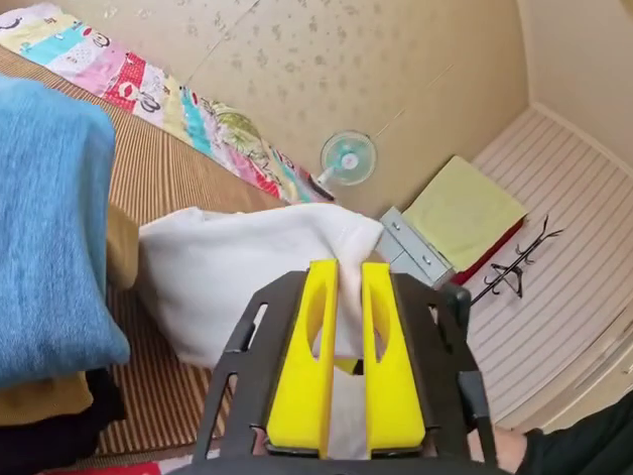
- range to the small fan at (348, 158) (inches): 67.3
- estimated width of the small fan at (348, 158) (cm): 34.5
